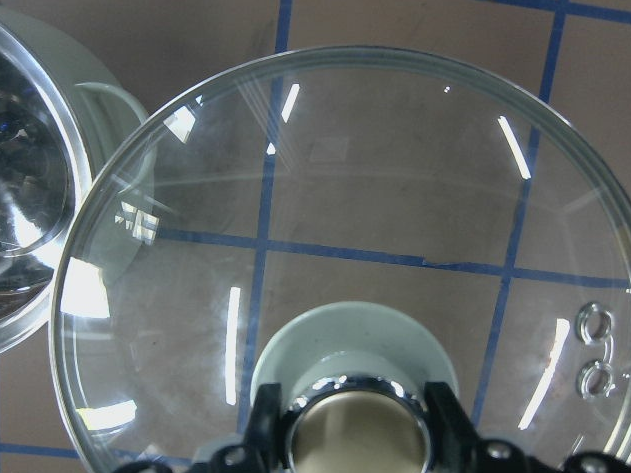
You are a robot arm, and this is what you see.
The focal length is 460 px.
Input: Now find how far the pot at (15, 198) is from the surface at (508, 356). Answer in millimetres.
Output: 447 millimetres
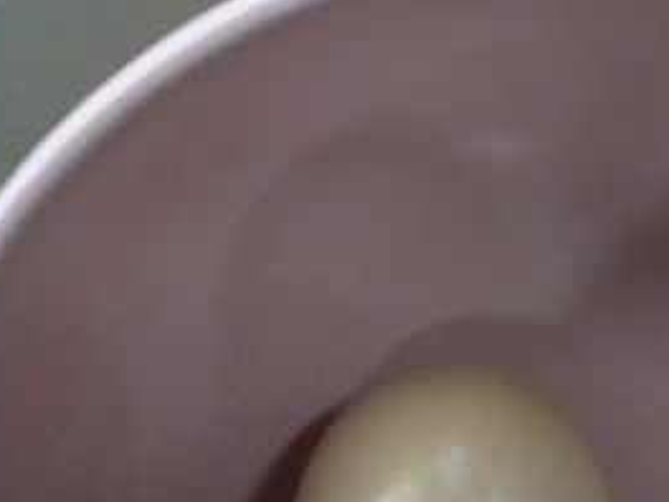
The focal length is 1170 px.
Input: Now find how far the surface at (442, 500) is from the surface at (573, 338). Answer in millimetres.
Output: 35 millimetres
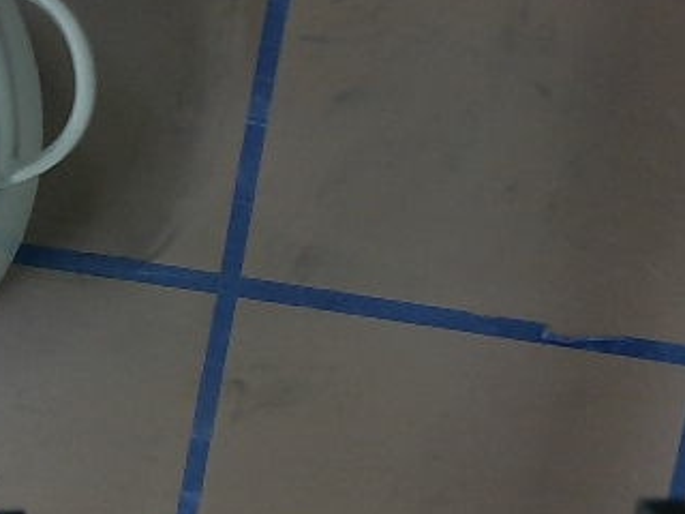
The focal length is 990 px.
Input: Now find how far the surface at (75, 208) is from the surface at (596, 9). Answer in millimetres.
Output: 257 millimetres
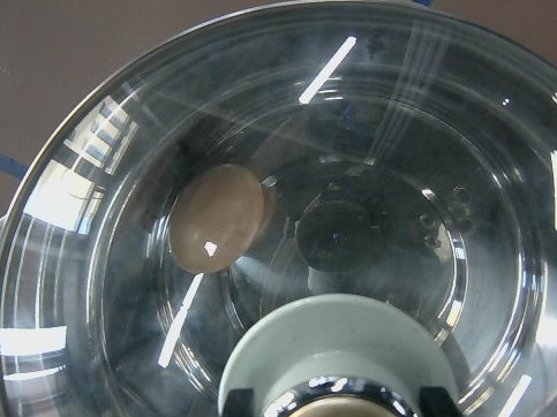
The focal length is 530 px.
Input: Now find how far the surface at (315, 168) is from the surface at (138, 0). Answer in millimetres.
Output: 155 millimetres
